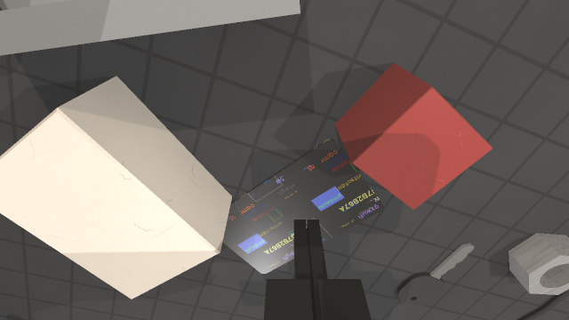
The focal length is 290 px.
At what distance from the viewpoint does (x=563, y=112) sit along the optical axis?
13.4 centimetres

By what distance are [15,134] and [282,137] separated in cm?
12.1

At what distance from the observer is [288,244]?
17.1cm

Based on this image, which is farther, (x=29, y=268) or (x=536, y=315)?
(x=536, y=315)

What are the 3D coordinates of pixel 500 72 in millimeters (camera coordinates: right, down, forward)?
(91, -37, 124)

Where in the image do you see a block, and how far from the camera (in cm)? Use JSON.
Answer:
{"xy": [409, 137], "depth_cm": 9.9}

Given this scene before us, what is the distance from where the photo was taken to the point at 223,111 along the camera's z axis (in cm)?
13.0

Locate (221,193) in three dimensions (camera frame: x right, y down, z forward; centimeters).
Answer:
(-3.1, 1.6, 14.5)

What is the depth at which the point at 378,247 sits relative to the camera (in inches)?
6.89

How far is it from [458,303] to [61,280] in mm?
262

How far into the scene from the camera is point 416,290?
19.1 cm

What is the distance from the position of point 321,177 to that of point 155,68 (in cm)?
8.9

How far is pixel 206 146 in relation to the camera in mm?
139

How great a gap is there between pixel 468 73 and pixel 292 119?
0.077 meters

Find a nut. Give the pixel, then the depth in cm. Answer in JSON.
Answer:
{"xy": [540, 260], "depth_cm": 16.3}

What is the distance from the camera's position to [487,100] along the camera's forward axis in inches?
5.13

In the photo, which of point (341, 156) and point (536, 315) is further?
point (536, 315)

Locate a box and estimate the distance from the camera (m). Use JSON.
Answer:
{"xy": [114, 191], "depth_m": 0.103}

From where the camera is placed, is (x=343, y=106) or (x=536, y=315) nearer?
(x=343, y=106)

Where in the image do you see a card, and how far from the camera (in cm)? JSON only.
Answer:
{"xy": [299, 196], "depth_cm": 15.4}

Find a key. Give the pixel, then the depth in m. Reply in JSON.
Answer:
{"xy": [431, 282], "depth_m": 0.188}

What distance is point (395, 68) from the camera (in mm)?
117
